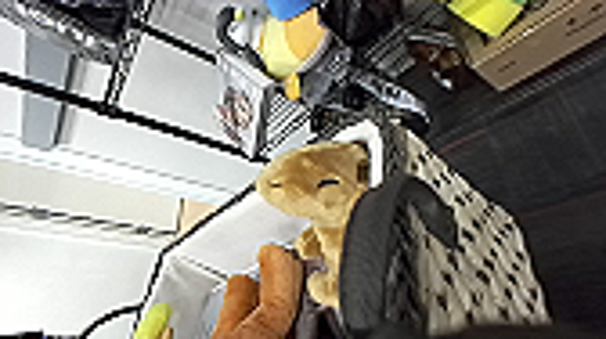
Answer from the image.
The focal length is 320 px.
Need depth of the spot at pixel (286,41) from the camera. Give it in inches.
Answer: 27.7 inches
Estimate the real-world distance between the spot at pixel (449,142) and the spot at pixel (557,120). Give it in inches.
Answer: 11.8 inches
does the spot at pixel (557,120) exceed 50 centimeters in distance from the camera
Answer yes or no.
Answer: yes
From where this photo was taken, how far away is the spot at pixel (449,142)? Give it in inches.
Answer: 42.8 inches
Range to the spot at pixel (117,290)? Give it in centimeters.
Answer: 273.6 centimeters
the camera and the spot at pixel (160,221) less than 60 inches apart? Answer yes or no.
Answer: no
